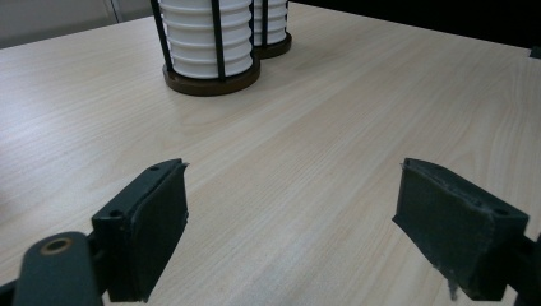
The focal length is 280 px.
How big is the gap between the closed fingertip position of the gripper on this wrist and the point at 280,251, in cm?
5.8

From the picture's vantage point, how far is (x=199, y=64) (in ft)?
0.861

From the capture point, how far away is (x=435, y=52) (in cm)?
36.4

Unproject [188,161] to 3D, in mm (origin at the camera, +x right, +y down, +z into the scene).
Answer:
(-60, 6, 203)

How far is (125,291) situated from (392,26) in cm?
51.2

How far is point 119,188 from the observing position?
18.3 cm

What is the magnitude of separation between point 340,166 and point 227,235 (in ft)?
0.307

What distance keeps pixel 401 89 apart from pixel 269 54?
15.9 centimetres

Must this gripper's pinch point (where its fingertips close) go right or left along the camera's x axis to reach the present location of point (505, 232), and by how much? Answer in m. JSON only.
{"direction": "right", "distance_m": 0.044}

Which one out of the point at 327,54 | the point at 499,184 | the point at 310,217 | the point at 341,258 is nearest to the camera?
the point at 341,258

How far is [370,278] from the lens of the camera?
13.8 centimetres

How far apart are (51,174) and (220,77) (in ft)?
0.512

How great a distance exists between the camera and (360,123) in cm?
24.2

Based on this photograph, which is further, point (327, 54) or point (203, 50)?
point (327, 54)

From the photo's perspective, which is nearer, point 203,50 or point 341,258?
point 341,258

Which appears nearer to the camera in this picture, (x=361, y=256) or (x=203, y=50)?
(x=361, y=256)

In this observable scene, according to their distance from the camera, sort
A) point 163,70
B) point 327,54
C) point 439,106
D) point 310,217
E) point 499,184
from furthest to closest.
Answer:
point 327,54 > point 163,70 > point 439,106 > point 499,184 > point 310,217

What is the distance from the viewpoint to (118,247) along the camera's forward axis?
0.210ft

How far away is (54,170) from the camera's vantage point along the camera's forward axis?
19.5cm

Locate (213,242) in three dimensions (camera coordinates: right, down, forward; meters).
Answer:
(-0.031, 0.049, 0.153)

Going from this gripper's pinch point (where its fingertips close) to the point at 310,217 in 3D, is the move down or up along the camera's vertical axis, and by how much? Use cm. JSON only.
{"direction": "down", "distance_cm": 3.1}

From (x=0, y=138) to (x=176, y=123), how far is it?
139mm

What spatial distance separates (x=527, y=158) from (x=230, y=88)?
25.3 centimetres

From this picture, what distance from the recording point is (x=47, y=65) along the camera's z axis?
334mm

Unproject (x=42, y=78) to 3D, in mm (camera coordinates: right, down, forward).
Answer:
(-255, -84, 308)

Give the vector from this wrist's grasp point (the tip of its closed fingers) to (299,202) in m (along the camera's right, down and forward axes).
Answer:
(0.009, 0.023, 0.061)

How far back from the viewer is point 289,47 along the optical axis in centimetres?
36.5
